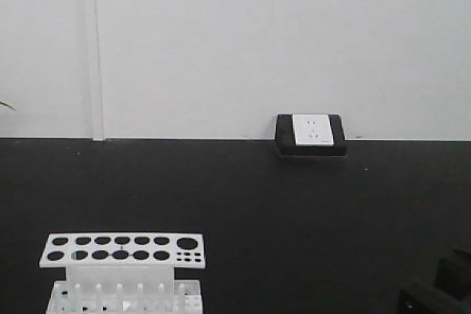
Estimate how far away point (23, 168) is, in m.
1.14
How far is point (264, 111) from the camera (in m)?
1.22
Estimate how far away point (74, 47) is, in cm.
116.3
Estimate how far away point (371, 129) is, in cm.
124.2
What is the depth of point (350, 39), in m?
1.16
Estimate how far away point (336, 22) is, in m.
1.14
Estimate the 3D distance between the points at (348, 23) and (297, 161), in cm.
32.1
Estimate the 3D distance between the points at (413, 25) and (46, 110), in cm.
84.4
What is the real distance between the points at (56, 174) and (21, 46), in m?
0.30
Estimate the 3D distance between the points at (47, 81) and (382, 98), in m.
0.78
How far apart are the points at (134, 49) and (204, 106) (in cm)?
20.9
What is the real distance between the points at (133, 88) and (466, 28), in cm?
74.2
